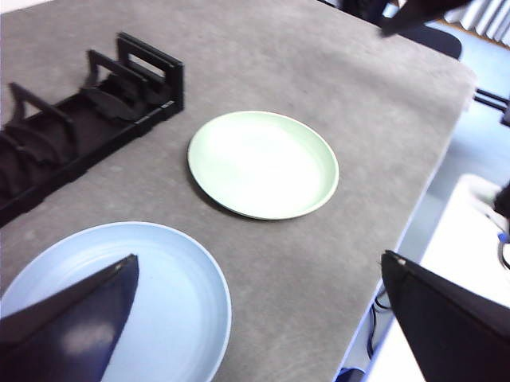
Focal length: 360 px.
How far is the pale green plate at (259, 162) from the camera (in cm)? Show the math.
Actual span ≈ 20.7 cm
Opposite edges: (189, 165), (338, 165)
Span in pixels = 338 - 189 = 149 px
Depth = focal length × actual span / span in pixels = 360 × 20.7 / 149 = 50.0 cm
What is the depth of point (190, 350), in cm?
32.9
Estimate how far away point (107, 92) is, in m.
0.522
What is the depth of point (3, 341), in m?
0.074
